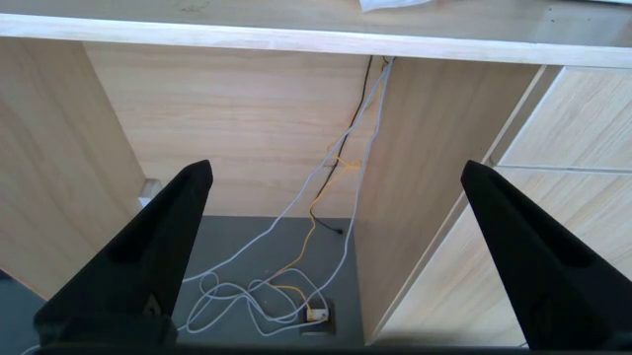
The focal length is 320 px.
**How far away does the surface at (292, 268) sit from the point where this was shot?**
115.1 cm.

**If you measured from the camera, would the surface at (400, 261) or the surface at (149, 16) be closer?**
The surface at (149, 16).

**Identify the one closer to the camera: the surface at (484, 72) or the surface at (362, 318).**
The surface at (484, 72).

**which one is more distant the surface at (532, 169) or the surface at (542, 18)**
The surface at (532, 169).

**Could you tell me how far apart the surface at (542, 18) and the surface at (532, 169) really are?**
15.9 cm.

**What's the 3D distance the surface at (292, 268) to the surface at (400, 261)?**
52.5 cm.

